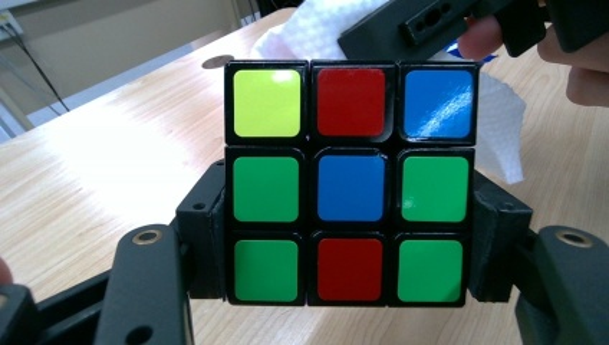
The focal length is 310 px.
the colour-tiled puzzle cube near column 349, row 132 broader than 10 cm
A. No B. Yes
A
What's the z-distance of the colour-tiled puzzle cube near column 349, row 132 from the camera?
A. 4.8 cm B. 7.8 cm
B
